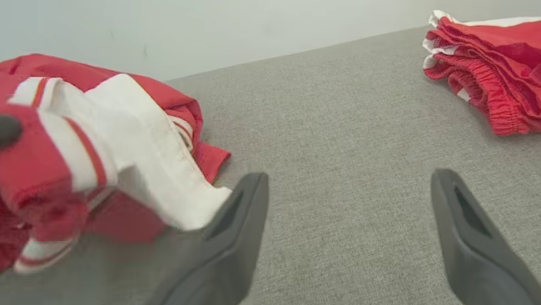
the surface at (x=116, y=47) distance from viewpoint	67.3 cm
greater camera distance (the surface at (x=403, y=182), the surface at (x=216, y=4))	The surface at (x=216, y=4)
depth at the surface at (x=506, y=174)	23.0 cm
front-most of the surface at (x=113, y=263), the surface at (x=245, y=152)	The surface at (x=113, y=263)
